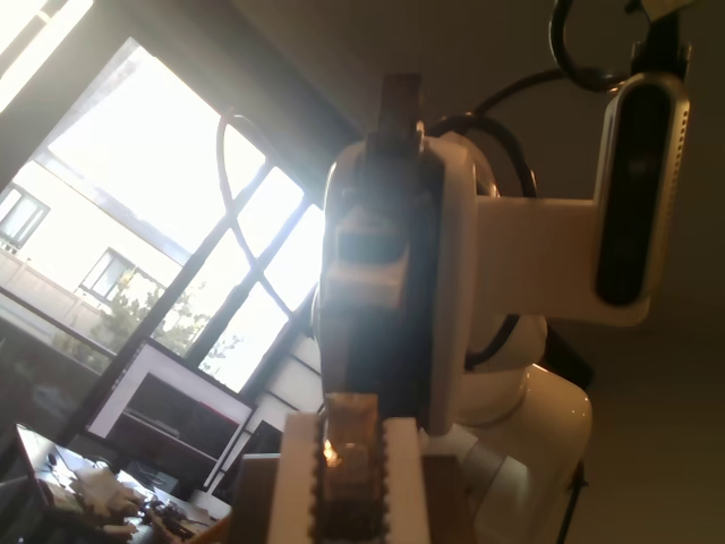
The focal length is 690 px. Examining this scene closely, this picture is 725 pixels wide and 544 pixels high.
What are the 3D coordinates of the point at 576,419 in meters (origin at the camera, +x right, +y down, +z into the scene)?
(0.192, 0.129, 0.628)

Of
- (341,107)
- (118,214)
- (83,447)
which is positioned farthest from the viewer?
(118,214)

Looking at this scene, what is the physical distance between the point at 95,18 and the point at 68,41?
0.116 metres

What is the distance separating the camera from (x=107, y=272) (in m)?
2.707

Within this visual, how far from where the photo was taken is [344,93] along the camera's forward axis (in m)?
2.353

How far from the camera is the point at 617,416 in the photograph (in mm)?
3105

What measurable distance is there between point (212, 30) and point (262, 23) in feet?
0.600

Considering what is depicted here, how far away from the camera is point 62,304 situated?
8.797 ft

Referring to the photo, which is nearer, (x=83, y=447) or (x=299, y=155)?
(x=83, y=447)

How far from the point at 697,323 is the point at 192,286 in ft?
6.899

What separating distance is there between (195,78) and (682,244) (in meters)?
1.825

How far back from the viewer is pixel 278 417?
2.513 metres

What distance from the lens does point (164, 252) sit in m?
2.726

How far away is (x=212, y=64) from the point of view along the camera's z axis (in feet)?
7.771

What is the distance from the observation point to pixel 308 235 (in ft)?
9.291

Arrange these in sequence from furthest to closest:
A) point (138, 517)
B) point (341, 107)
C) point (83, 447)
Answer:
point (341, 107)
point (83, 447)
point (138, 517)

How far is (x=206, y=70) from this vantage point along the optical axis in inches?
94.04

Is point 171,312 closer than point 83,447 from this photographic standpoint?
No

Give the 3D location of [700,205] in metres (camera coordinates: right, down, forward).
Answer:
(1.105, -0.234, 2.288)

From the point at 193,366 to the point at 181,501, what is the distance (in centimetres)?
45.0

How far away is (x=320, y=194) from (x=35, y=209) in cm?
104.8

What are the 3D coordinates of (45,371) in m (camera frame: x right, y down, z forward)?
(-1.212, 0.359, 2.658)

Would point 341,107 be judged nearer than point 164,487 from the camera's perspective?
No
